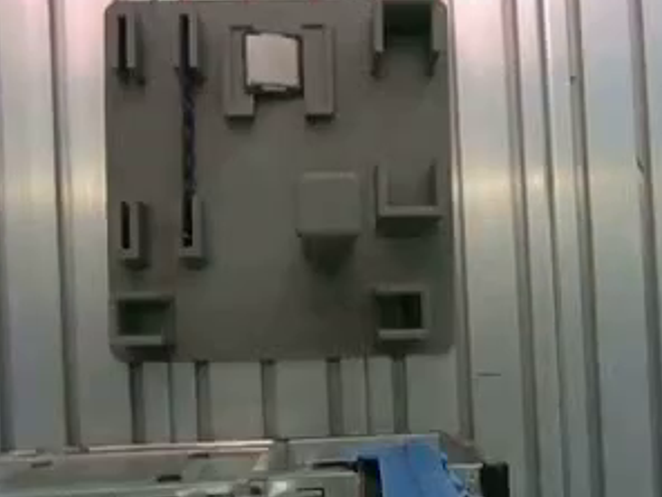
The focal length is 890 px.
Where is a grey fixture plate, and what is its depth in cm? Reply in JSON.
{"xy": [323, 220], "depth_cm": 39.7}
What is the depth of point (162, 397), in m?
0.539
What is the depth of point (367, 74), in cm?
53.7
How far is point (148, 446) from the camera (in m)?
0.518
